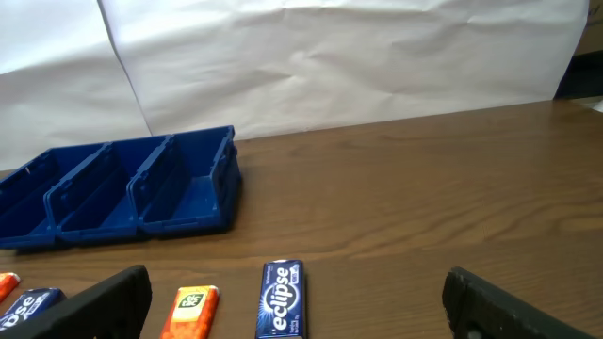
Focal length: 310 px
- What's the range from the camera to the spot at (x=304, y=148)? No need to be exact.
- 56 centimeters.
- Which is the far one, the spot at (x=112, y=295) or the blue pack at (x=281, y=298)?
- The blue pack at (x=281, y=298).
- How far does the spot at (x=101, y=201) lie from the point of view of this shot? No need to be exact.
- 43 centimeters.
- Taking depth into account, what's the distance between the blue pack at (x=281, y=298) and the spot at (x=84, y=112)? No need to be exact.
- 56 centimeters.
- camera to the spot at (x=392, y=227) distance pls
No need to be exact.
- 36 centimeters.
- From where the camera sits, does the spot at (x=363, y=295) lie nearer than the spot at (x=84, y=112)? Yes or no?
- Yes.
